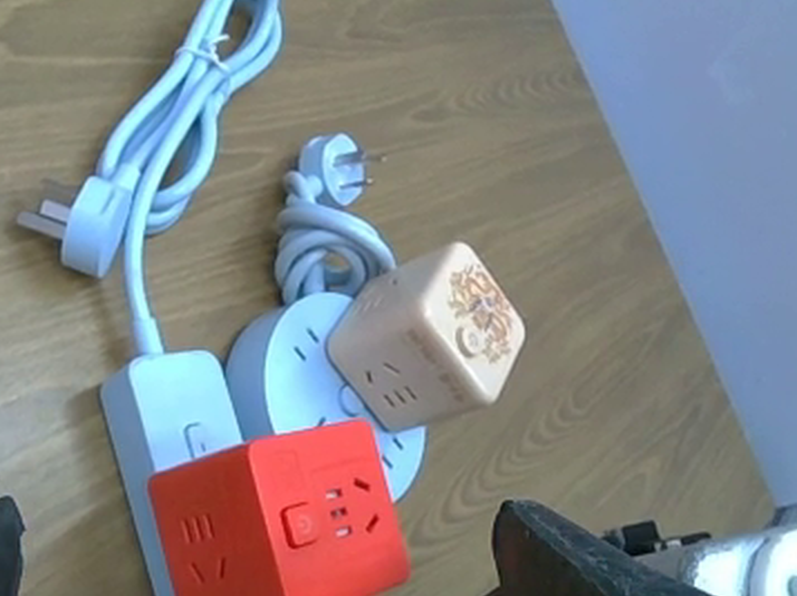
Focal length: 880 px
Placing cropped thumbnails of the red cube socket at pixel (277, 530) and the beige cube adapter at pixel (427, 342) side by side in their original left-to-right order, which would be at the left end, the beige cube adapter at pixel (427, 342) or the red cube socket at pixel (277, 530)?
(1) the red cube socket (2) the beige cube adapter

1

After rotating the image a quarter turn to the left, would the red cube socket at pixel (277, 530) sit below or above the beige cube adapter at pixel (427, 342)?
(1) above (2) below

2

